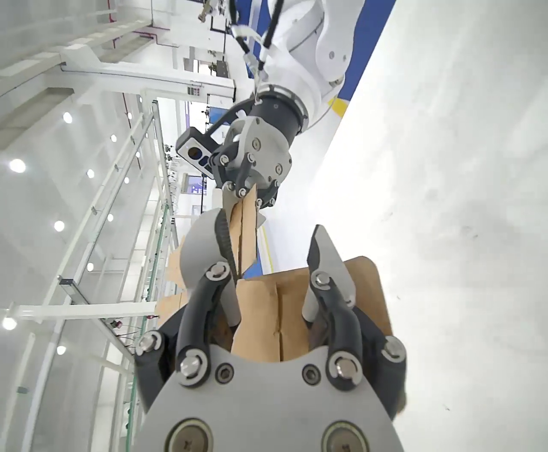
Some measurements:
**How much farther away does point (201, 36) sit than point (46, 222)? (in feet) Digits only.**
8.6

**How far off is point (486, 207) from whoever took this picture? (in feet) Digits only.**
0.8

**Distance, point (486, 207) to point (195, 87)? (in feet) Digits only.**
26.4

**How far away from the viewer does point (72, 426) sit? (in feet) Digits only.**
11.4

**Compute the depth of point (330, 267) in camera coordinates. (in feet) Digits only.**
0.3

